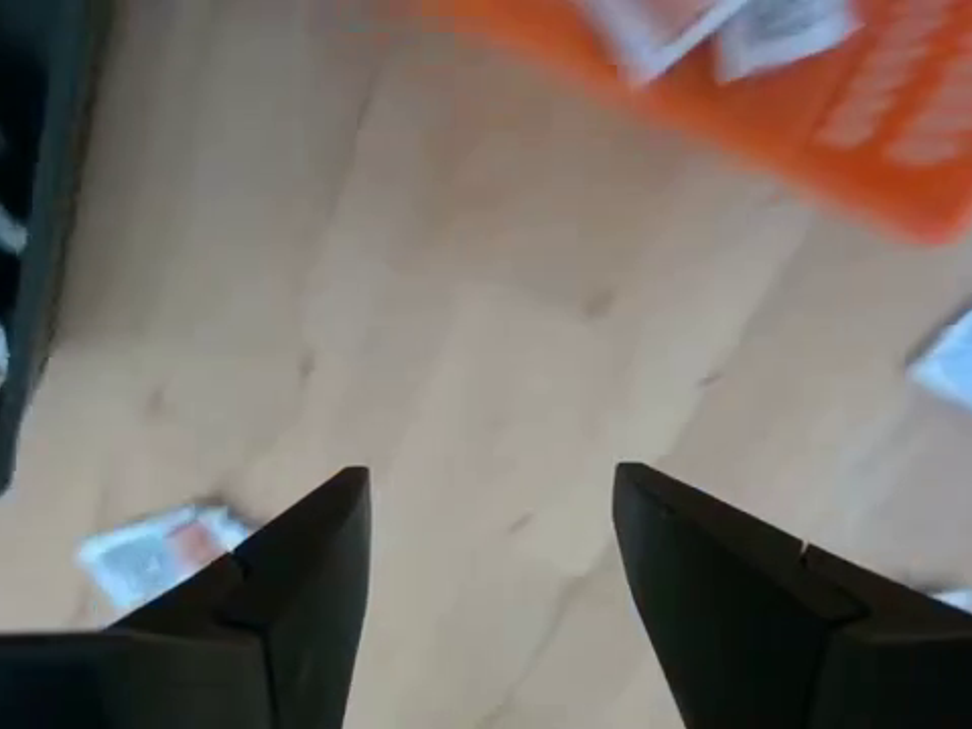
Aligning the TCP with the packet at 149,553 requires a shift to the left.
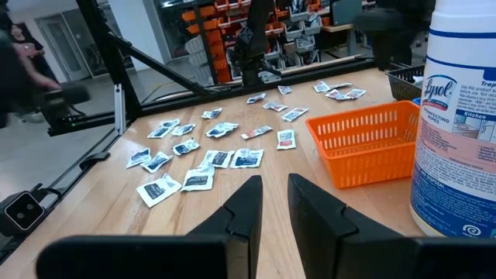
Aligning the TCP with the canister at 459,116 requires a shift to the right.
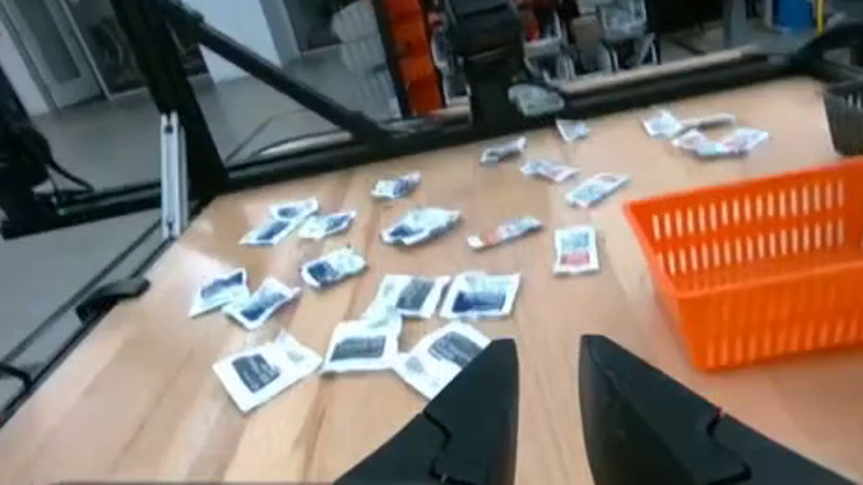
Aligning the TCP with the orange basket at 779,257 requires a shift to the right.
